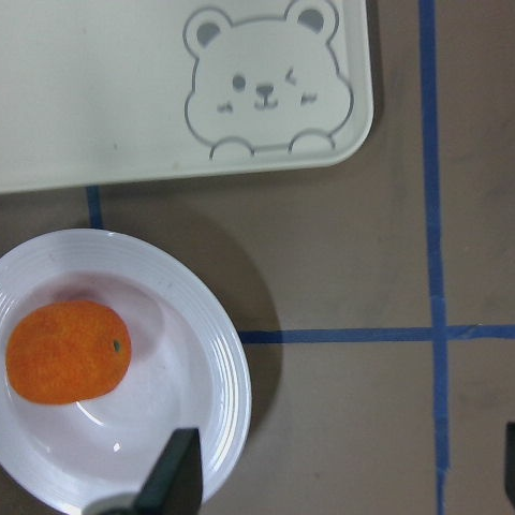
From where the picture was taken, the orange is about 319 mm away.
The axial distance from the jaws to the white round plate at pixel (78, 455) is 213 mm.
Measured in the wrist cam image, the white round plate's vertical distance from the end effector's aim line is 120 mm down.
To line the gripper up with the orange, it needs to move 169 mm left.
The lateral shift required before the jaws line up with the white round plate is 194 mm left.
